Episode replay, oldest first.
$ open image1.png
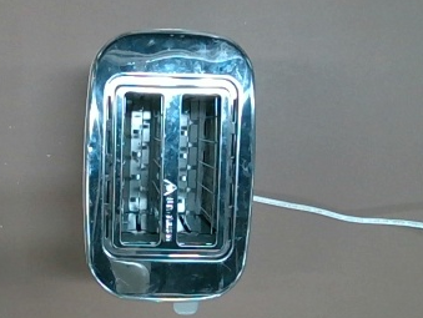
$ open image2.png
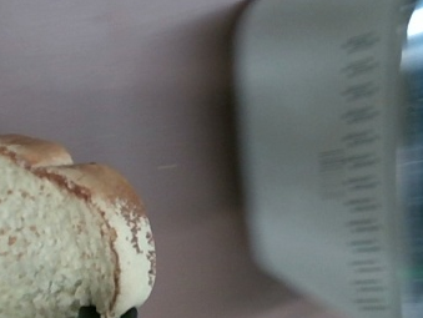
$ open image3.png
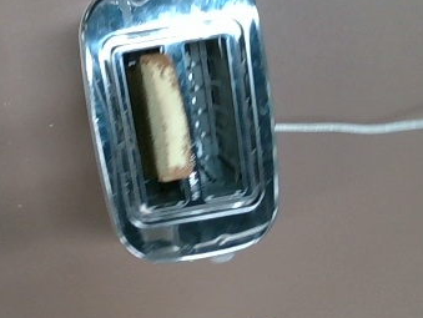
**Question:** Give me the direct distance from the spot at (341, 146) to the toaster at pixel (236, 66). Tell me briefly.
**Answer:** 276 millimeters or so.

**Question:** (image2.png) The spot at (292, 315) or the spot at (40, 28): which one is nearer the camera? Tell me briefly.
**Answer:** That's the spot at (40, 28).

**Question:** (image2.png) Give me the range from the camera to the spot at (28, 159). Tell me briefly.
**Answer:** 154 millimeters.

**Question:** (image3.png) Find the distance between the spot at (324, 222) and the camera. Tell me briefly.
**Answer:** About 663 millimeters.

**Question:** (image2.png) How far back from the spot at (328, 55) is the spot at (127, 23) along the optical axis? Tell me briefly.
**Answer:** It's 65 millimeters farther away.

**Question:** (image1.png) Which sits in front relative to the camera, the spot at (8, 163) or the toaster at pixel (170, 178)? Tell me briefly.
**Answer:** Pretty sure it's the toaster at pixel (170, 178).

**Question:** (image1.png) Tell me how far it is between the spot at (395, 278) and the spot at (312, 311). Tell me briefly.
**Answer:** I get 120 millimeters.

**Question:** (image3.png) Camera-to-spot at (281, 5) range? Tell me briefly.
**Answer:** Depth: 591 millimeters.

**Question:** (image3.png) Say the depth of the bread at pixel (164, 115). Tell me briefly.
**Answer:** I'd estimate 369 millimeters.

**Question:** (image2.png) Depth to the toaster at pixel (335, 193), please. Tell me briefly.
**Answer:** Somewhere near 313 millimeters.

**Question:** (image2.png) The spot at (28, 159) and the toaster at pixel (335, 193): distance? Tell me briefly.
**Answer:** Best guess: 210 millimeters.

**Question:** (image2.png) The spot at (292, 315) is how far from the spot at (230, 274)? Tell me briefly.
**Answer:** ~89 millimeters

